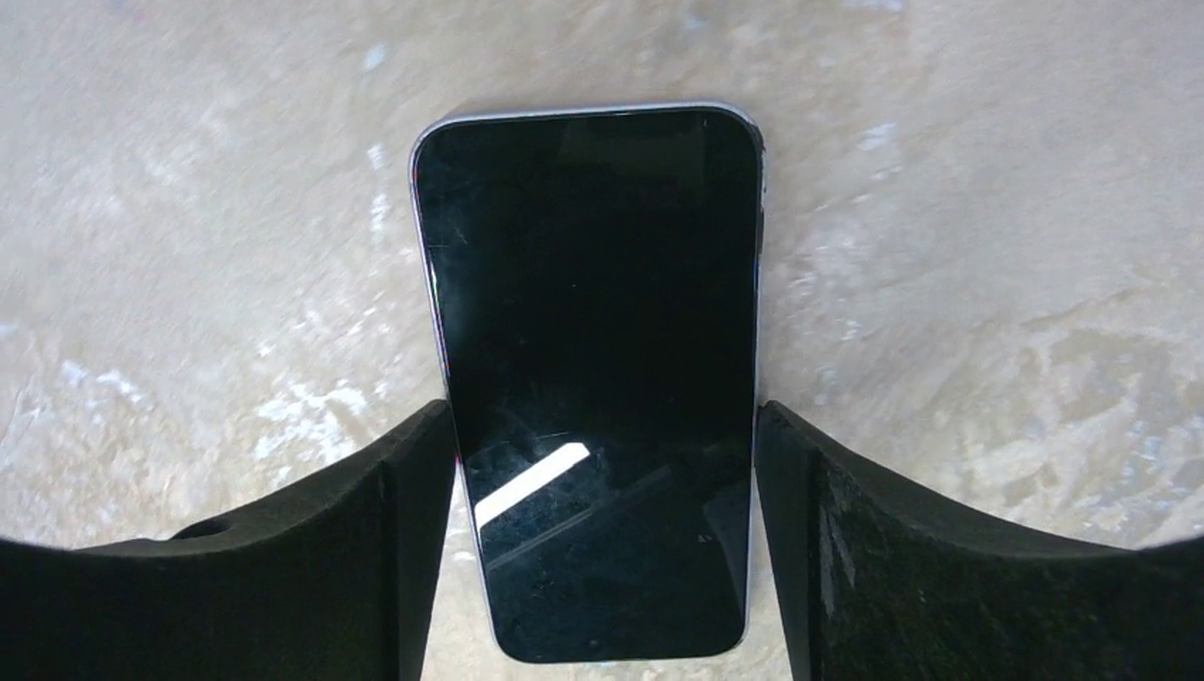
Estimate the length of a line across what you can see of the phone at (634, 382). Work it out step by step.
Actual size ≈ 7.0 cm
Edge pixels: (447, 390), (755, 377)
Size in pixels = √((755 − 447)² + (390 − 377)²) = 308 px
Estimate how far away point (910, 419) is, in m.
0.153
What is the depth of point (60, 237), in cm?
13.5
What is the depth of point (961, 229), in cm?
13.3
